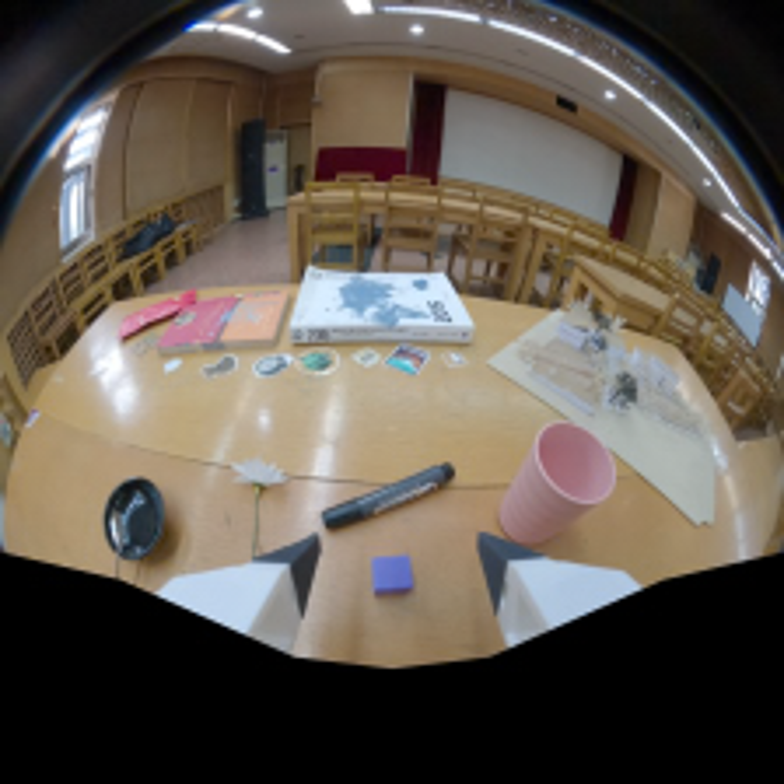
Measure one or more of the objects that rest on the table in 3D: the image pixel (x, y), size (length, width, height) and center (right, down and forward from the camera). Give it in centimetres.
1. pink cup: [565, 474], [8.5, 7.9, 10.3], [14.2, 8.8, 24.0] cm
2. white flower: [264, 474], [5.7, 2.2, 2.2], [-13.1, 8.3, 27.4] cm
3. black marker pen: [435, 477], [13.0, 2.0, 2.3], [0.0, 9.9, 27.0] cm

